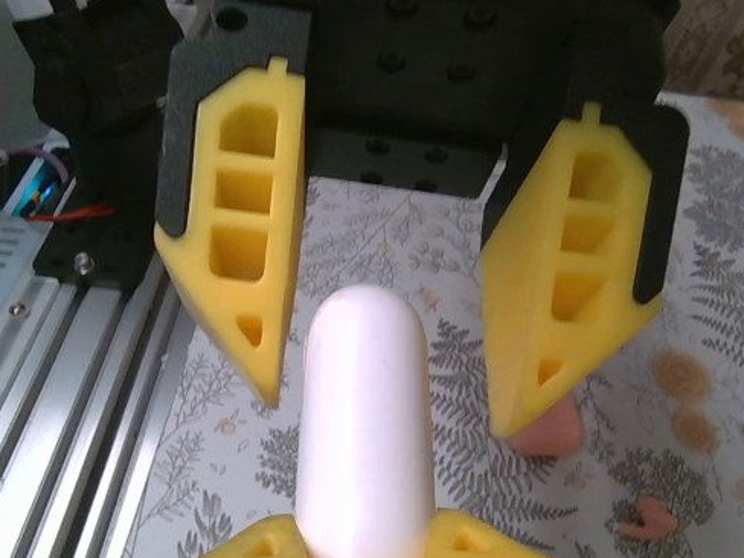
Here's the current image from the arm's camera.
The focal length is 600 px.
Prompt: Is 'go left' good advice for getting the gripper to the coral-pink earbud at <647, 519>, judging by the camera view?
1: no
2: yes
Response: 1

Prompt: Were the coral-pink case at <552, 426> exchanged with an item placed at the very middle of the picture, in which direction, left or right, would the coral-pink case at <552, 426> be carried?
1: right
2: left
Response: 2

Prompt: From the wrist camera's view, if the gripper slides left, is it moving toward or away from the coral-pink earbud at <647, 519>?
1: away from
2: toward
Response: 1

